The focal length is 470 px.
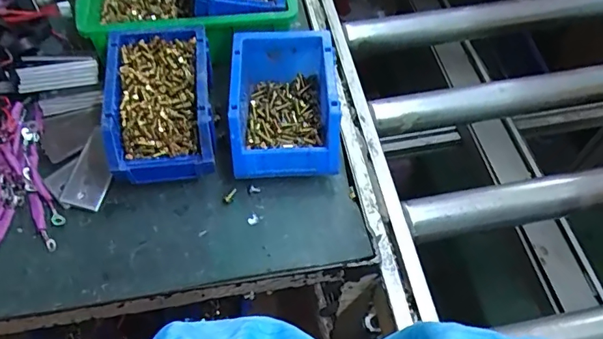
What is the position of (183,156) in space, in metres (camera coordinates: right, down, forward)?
(-0.117, -0.013, 0.471)

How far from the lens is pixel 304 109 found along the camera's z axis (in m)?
0.531

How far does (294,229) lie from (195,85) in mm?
182

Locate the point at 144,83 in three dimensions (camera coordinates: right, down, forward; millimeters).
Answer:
(-164, -89, 494)

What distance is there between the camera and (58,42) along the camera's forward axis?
0.585m

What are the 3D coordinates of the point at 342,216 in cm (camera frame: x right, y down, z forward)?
(4.2, 4.7, 48.2)

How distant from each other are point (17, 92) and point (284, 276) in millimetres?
368

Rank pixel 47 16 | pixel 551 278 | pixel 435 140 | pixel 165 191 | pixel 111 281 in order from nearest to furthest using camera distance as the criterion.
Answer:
pixel 111 281, pixel 165 191, pixel 47 16, pixel 551 278, pixel 435 140

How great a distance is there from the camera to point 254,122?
518 millimetres

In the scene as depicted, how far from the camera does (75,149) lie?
502mm

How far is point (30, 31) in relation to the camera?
0.578 meters

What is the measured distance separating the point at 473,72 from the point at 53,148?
0.844 metres

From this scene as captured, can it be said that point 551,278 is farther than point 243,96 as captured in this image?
Yes

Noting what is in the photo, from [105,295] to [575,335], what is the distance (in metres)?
0.443

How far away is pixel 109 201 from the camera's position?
1.589ft

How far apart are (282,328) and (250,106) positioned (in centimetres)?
32.4

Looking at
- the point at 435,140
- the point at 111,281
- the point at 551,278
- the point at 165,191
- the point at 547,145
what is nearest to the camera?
the point at 111,281

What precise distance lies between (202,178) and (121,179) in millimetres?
81

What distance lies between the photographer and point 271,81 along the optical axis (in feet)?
1.821

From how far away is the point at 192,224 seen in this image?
469mm

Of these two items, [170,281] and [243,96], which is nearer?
[170,281]

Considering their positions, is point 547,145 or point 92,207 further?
point 547,145

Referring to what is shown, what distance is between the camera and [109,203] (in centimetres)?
48.4
